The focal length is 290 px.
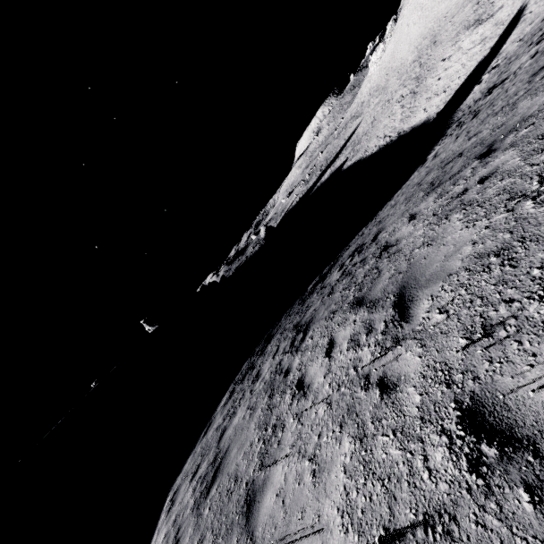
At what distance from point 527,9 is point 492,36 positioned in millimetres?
4474

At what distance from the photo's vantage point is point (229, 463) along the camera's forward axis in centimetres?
634

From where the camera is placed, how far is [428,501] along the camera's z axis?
218 cm

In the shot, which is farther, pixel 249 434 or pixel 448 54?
pixel 448 54

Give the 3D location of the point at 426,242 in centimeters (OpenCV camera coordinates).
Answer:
(286, -53, 536)

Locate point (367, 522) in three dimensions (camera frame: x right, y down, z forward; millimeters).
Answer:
(843, 2207, 2496)

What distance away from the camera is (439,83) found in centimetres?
3187

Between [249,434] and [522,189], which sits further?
[249,434]

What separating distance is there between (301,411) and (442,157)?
11.6 meters

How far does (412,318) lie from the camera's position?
3890 mm

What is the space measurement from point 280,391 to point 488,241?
5146 mm

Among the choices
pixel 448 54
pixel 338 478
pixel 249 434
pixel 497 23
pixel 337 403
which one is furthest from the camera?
pixel 448 54

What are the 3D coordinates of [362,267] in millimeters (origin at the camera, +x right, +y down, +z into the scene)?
(2596, -134, 8208)

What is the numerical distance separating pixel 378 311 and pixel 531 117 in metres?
4.51

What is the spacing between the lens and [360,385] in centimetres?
397

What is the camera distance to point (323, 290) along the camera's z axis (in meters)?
10.7

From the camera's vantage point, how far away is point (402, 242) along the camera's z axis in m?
6.66

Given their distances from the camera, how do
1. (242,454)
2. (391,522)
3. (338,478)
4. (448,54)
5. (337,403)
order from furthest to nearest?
(448,54), (242,454), (337,403), (338,478), (391,522)

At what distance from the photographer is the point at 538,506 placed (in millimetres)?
1659

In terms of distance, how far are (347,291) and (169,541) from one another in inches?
277

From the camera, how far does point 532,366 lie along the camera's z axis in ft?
7.14

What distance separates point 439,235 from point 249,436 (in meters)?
5.77

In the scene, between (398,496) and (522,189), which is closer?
(398,496)
